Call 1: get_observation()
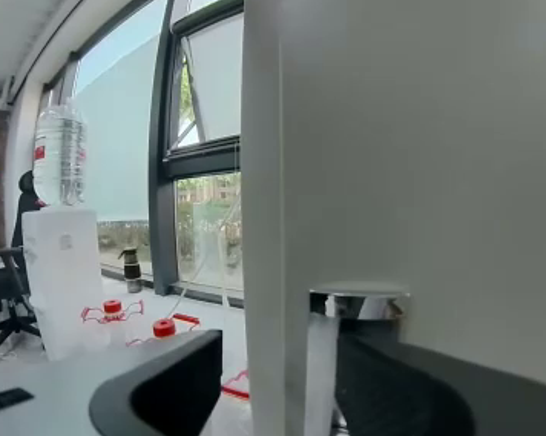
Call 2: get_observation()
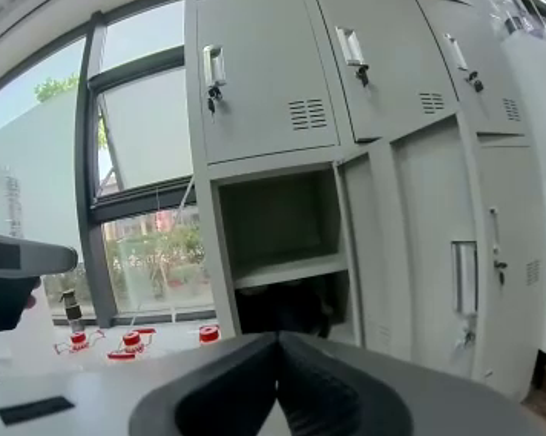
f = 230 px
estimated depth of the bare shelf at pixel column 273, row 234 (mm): 821
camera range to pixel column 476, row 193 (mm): 190
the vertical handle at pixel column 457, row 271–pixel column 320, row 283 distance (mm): 513
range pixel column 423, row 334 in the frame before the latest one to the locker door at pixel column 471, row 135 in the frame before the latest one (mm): 105
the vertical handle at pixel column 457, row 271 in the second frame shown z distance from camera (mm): 230
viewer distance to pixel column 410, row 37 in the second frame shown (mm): 425
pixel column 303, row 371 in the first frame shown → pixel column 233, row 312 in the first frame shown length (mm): 878
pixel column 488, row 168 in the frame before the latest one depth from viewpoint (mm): 80
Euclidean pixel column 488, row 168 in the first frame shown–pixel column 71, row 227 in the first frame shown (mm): 1182
